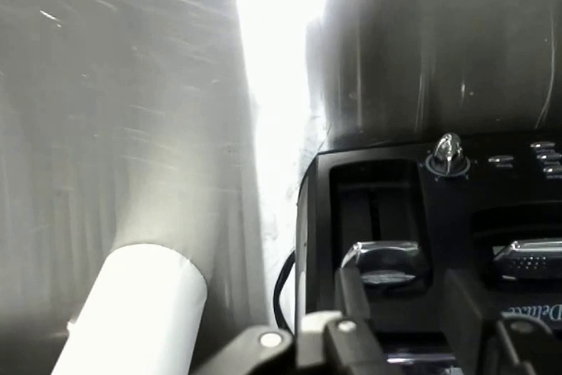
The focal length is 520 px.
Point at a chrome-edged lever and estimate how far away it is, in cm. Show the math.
Location: (392, 263)
Edge pixels: (341, 263), (428, 263)
Span in pixels = 428 − 341 = 87 px
Physical span ≈ 4.7 cm
Distance = focal length × physical span ÷ span in pixels = 520 × 4.7 ÷ 87 = 28.1 cm
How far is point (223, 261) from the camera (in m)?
0.437
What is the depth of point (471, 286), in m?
0.152
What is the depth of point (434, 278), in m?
0.278
